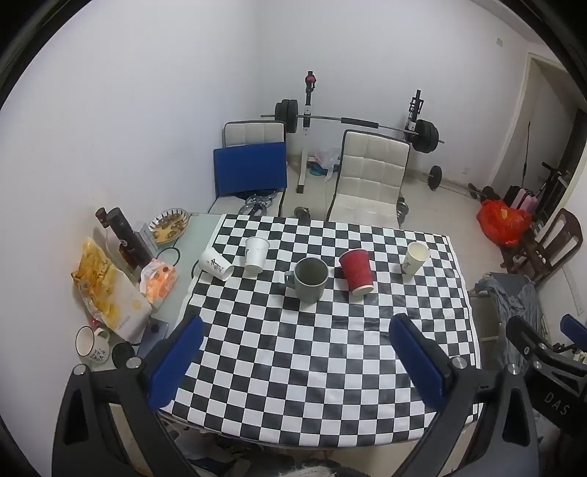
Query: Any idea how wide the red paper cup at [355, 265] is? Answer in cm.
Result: 7.4 cm
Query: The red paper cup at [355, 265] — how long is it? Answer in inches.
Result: 4.8 in
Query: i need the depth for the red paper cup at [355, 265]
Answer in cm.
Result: 57.2 cm
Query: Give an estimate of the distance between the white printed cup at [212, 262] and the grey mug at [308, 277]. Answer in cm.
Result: 26.1 cm
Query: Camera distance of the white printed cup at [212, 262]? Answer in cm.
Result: 58.5 cm
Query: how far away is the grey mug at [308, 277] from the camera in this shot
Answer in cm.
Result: 57.3 cm
